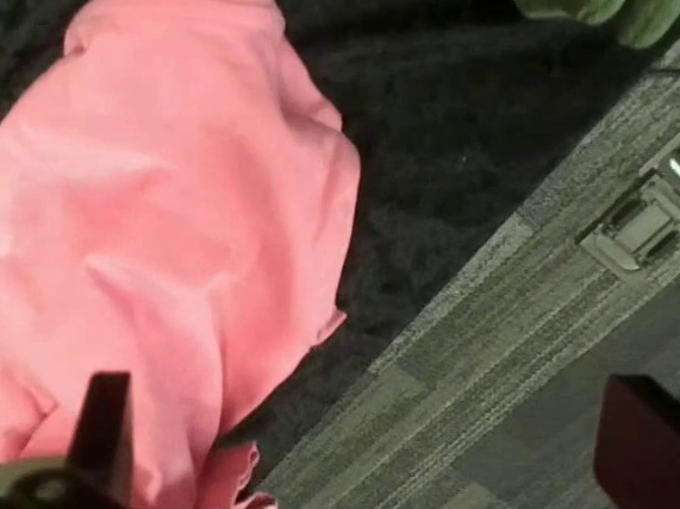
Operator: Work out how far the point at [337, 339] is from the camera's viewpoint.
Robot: roughly 377 millimetres
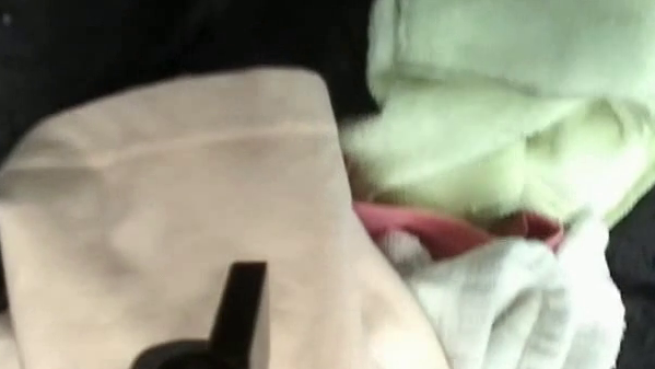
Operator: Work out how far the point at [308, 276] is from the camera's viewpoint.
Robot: roughly 226 millimetres
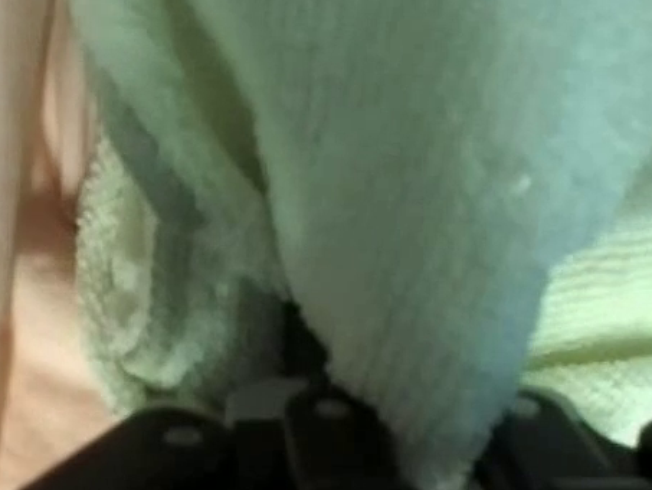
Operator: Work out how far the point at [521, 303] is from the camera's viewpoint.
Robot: roughly 126 millimetres
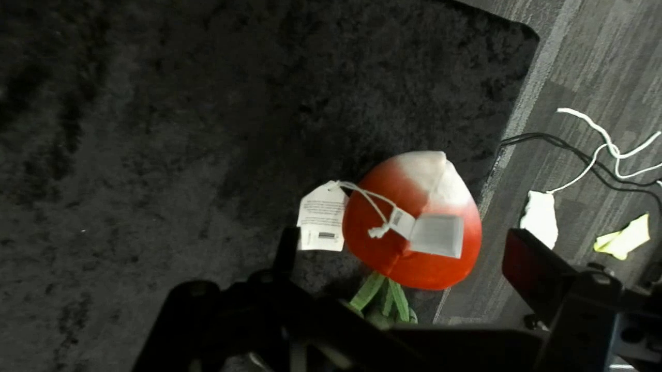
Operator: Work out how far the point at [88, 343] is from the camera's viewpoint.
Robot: roughly 239 millimetres
